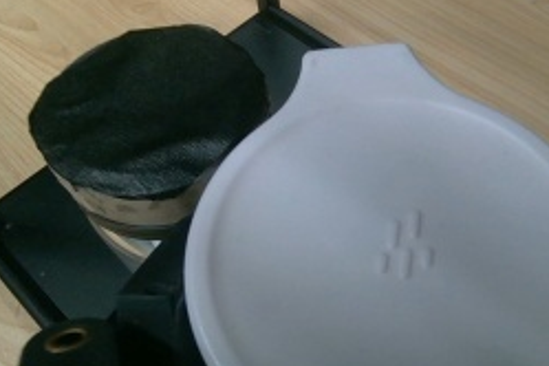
1. I'm wondering whether the black lid at pixel (148,109) is less wide than 5 in. Return a boolean.
true
